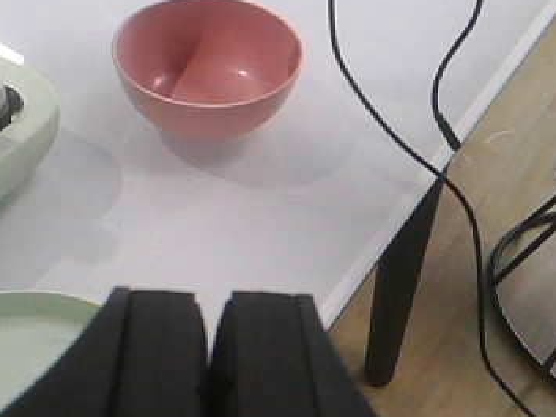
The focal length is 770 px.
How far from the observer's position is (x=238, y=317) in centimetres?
10.5

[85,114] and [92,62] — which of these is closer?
[85,114]

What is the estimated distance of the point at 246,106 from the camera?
1.612ft

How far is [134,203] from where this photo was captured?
50.6 centimetres

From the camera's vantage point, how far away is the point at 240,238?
495 mm

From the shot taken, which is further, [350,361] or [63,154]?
[350,361]

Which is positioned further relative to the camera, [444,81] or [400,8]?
[400,8]

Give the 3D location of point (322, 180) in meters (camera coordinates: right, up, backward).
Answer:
(0.030, 0.020, -0.538)

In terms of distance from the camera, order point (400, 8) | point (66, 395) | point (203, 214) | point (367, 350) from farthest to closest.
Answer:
point (367, 350) > point (400, 8) > point (203, 214) > point (66, 395)

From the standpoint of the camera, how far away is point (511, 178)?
1707 millimetres

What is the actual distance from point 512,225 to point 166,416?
1.593 m

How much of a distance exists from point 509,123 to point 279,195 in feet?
4.703

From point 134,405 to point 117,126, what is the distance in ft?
1.604

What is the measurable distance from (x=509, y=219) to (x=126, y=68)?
1.238 m

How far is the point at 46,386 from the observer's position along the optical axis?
0.083 m

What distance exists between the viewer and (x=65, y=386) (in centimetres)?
8.4

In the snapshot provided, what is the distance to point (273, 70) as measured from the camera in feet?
1.919

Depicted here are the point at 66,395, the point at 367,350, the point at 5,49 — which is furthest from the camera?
the point at 367,350

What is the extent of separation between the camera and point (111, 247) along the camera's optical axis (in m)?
0.478

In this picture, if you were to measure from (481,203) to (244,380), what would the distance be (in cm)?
160.9

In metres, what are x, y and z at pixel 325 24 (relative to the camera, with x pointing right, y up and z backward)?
(0.041, 0.161, -0.675)

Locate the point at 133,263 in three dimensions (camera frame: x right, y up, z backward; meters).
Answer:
(-0.089, -0.034, -0.472)
